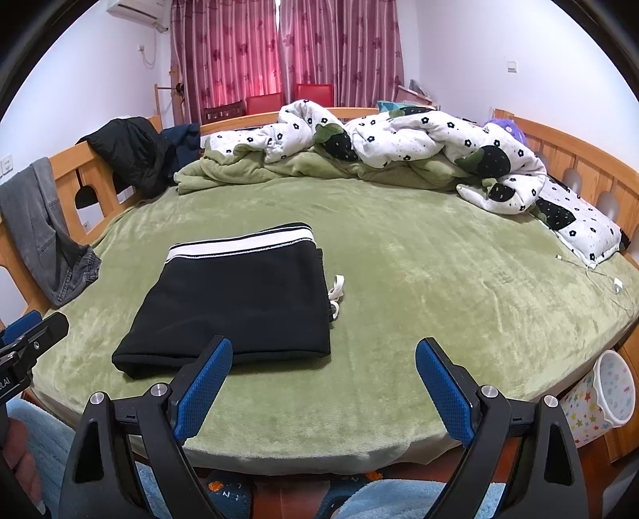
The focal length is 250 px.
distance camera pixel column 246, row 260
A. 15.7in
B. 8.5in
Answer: A.
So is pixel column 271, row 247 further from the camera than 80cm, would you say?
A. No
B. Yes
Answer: A.
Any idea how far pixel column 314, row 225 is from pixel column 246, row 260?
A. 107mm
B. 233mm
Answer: B.
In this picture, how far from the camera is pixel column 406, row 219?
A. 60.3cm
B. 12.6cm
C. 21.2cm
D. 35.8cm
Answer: A.
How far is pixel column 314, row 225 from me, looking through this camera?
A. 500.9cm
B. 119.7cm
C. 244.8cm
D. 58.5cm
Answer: D.
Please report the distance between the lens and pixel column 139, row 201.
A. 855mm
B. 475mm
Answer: A.
